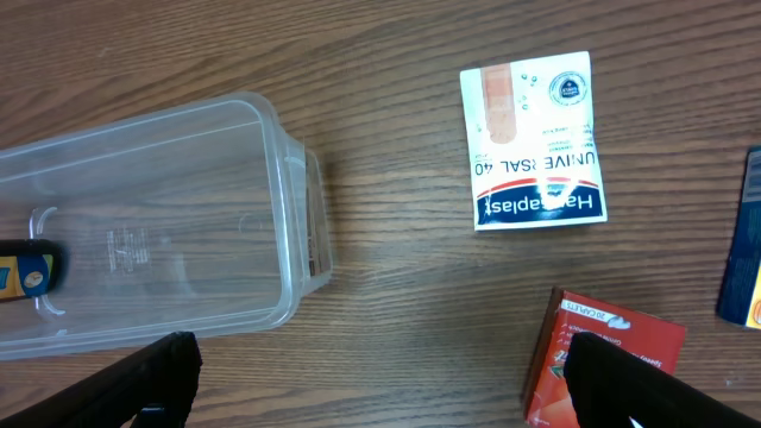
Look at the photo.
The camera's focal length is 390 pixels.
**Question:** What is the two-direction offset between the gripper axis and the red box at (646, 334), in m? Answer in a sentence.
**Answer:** Shift 0.158 metres to the right and 0.088 metres down.

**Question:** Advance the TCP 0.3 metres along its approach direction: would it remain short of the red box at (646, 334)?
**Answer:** no

